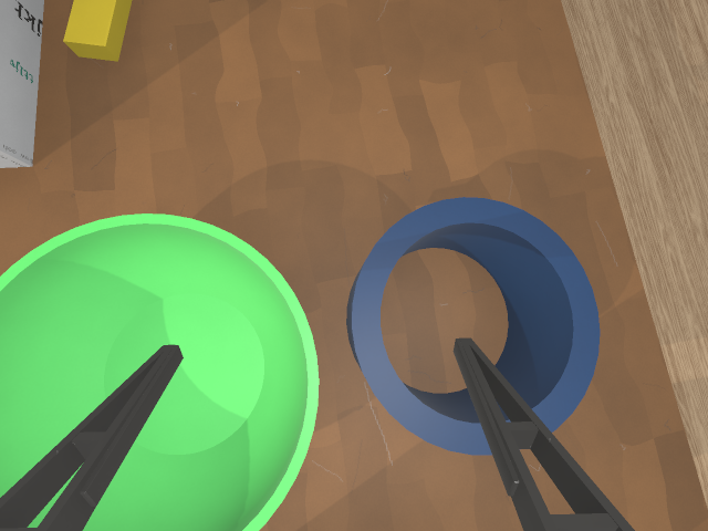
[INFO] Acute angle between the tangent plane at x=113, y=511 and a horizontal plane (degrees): 55
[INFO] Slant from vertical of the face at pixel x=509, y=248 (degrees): 0
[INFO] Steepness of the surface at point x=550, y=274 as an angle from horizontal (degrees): 89
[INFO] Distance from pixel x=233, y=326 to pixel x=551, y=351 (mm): 143
